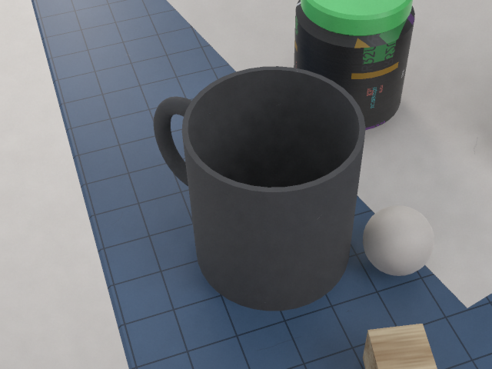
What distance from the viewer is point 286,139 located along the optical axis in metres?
0.441

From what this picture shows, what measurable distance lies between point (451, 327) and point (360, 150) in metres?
0.119

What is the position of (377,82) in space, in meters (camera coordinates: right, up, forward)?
(0.084, 0.065, 0.476)

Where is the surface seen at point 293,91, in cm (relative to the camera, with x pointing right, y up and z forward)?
(2.6, 5.1, 41.3)

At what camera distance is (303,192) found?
347 millimetres

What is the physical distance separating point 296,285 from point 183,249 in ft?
0.266

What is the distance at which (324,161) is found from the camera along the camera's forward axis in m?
0.437

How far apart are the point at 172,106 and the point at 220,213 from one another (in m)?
0.075

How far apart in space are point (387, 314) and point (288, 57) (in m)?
0.234

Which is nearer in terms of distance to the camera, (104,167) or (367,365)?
(367,365)

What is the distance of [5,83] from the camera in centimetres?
162.9

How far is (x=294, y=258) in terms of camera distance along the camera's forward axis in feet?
1.258

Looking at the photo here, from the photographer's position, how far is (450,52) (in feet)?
1.867

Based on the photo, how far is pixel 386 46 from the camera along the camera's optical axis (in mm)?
456

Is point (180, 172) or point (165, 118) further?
point (180, 172)

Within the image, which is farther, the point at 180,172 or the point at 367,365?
the point at 180,172

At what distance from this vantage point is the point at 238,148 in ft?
1.449
